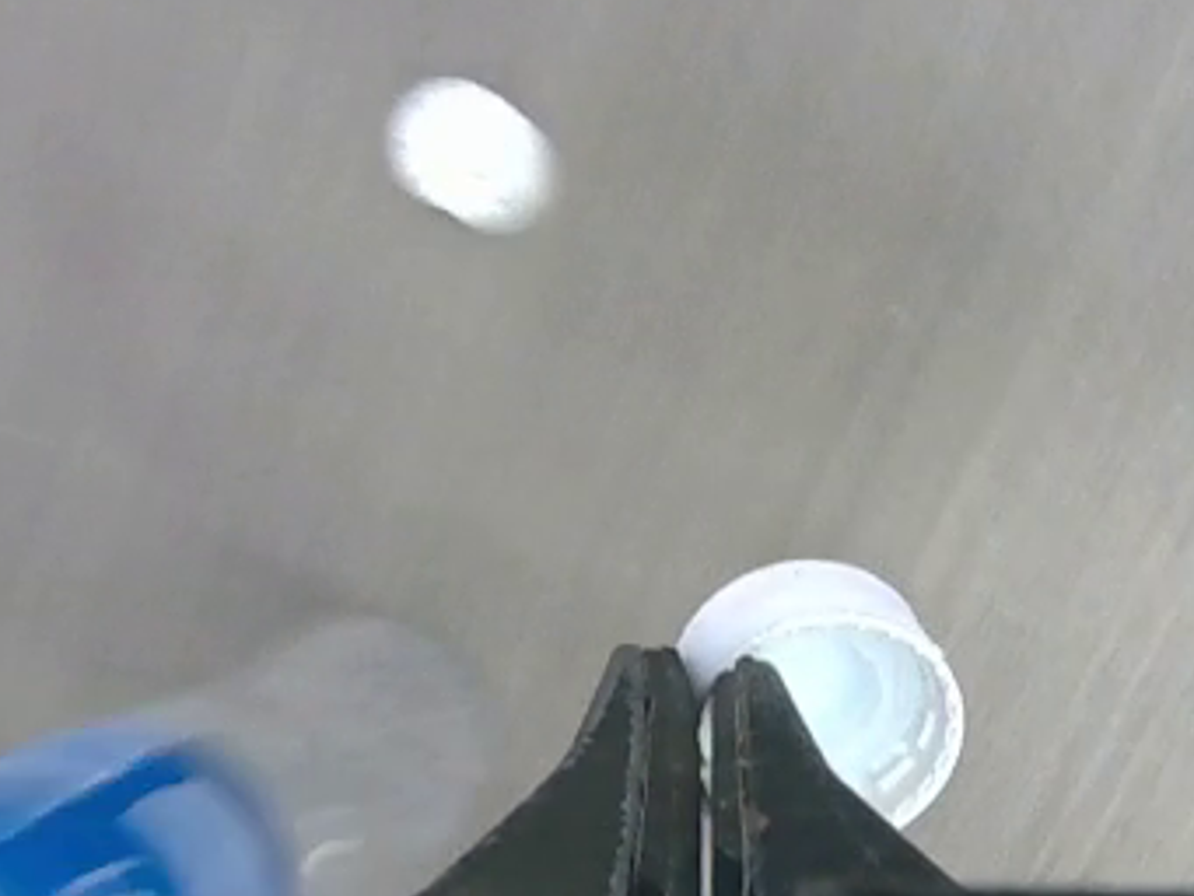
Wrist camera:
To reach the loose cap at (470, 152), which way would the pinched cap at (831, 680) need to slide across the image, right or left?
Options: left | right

left

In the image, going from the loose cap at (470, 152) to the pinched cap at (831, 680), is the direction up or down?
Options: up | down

down

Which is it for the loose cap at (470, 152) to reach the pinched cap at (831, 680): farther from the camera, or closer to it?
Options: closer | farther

closer

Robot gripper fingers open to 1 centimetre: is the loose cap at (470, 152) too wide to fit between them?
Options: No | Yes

Yes

